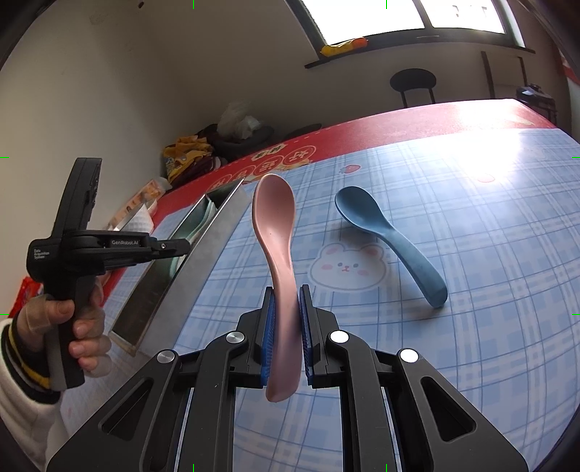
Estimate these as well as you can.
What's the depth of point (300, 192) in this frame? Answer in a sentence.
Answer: It's roughly 30.4 cm from the lens.
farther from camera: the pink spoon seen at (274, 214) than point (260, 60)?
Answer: No.
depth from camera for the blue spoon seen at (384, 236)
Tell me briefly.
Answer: Close to 15.7 cm.
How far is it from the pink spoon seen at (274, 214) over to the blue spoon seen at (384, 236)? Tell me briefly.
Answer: About 8.4 cm.
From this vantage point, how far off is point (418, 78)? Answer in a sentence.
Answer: That's 71.1 cm.
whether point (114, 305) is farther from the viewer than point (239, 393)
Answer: Yes.
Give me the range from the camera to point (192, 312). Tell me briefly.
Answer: Depth: 22.0 cm.
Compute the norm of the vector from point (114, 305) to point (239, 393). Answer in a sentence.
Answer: That's roughly 36.4 cm.
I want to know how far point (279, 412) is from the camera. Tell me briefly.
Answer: Close to 11.2 cm.
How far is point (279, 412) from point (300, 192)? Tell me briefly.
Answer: approx 26.2 cm
